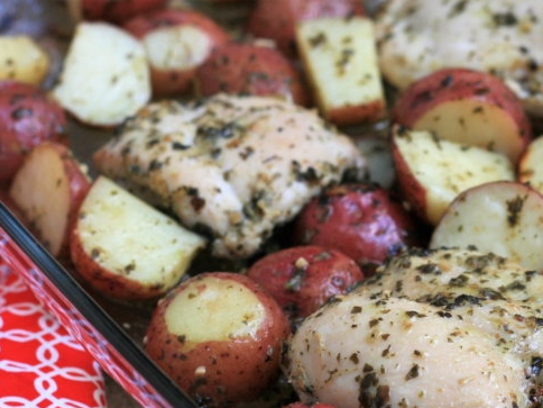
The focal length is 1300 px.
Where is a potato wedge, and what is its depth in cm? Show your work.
Pixel: (129, 244)
Endpoints: (80, 216), (182, 274)
Apparent size = √((182 - 80)² + (274 - 216)²) = 117 px
True size ≈ 4.2 cm
Distance from the camera = focal length · true size / apparent size = 1300 · 4.2 / 117 = 46.7 cm
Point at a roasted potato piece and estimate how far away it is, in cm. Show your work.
Pixel: (218, 337)
Endpoints: (150, 322), (279, 353)
Apparent size = √((279 - 150)² + (353 - 322)²) = 133 px
True size ≈ 4.3 cm
Distance from the camera = focal length · true size / apparent size = 1300 · 4.3 / 133 = 42.0 cm
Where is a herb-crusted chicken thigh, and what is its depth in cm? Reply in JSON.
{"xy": [444, 356], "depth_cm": 38.9}
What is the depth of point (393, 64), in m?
0.565
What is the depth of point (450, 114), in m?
0.505
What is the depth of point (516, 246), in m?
0.455
